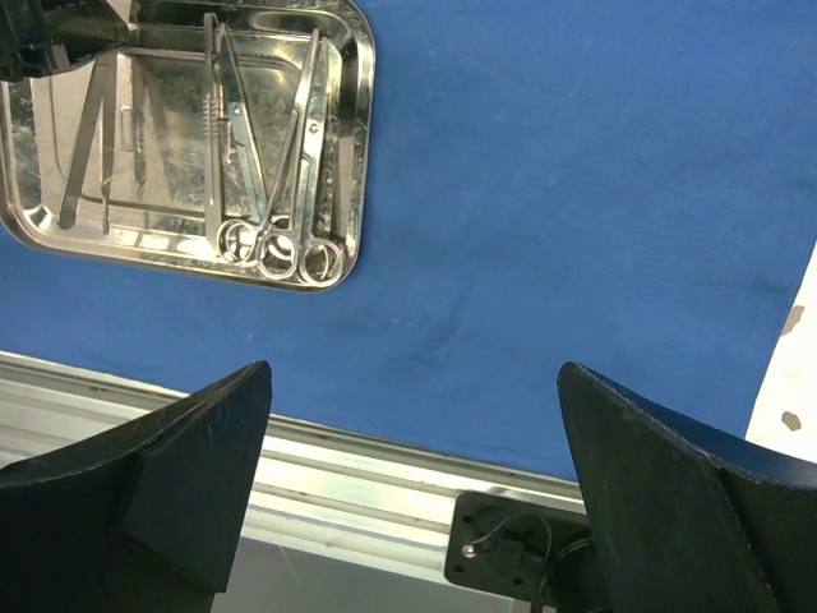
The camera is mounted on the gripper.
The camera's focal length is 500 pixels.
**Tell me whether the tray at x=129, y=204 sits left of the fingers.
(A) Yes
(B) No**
(A) Yes

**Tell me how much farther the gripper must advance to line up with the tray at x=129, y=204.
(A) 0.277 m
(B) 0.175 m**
(B) 0.175 m

